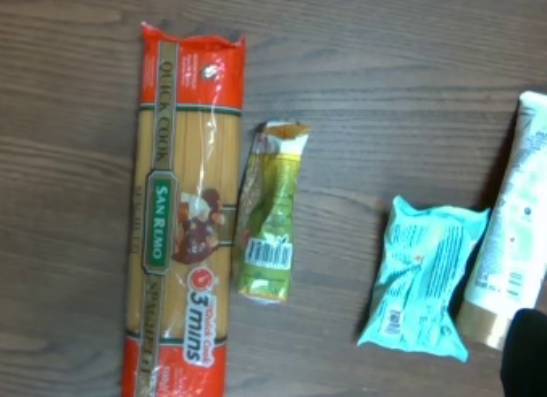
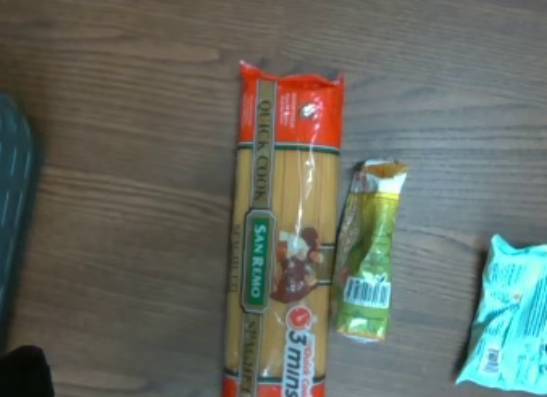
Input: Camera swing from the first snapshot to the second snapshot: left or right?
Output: left
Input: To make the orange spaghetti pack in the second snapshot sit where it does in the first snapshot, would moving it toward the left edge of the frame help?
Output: yes
